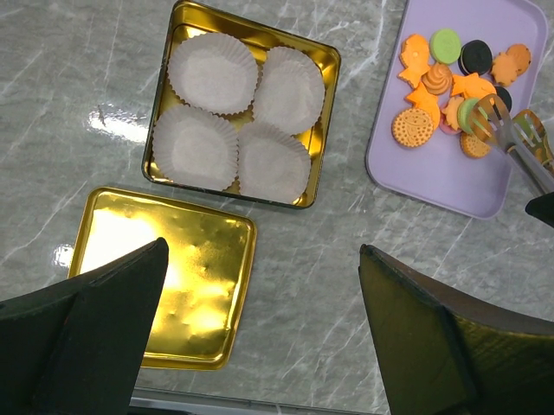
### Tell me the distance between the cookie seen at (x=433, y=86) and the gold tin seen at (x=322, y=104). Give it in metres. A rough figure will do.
0.16 metres

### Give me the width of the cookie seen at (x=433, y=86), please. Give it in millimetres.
37 millimetres

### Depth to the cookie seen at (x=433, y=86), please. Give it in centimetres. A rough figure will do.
43 centimetres

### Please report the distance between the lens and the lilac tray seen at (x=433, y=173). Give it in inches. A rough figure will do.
17 inches

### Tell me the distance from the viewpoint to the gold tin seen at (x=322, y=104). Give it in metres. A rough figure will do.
0.37 metres

